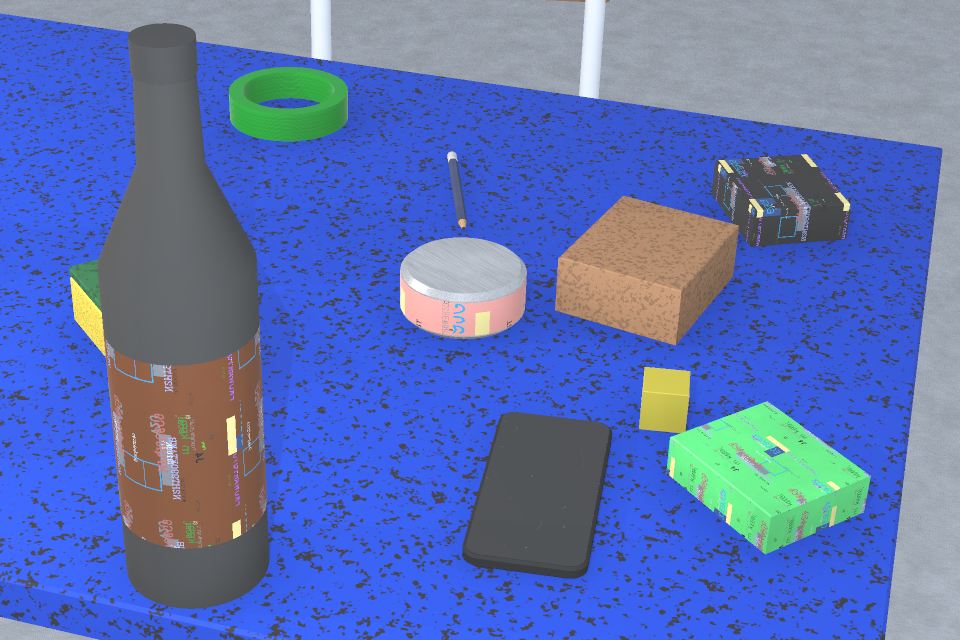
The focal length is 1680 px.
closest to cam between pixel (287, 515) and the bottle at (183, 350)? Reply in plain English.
The bottle at (183, 350).

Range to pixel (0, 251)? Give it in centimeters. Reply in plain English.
It's 119.3 cm away.

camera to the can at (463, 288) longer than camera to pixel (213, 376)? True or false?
True

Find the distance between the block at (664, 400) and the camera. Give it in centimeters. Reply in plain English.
It's 101.5 cm away.

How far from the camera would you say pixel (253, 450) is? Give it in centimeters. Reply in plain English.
Roughly 85.0 cm from the viewpoint.

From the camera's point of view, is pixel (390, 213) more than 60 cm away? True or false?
True

